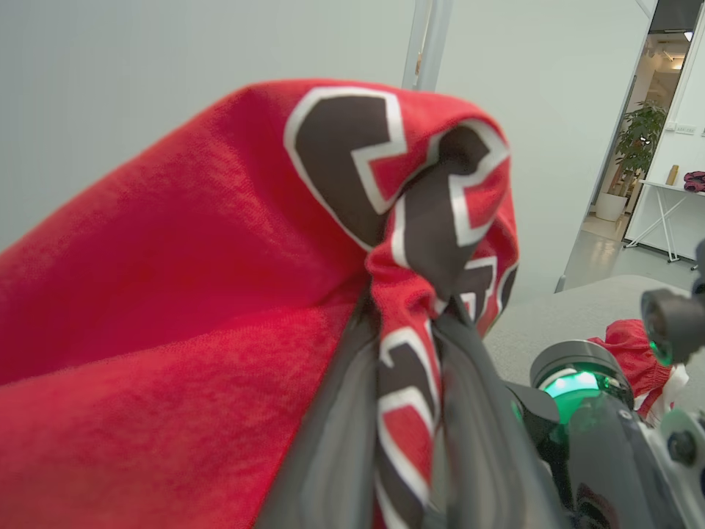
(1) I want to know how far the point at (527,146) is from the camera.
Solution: Depth: 37.2 in.
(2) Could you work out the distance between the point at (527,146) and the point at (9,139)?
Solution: Approximately 40.8 in.
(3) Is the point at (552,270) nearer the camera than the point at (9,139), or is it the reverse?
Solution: The point at (9,139) is nearer the lens.
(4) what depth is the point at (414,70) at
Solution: Depth: 26.5 in.
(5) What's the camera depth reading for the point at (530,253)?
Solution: Somewhere near 46.2 in.
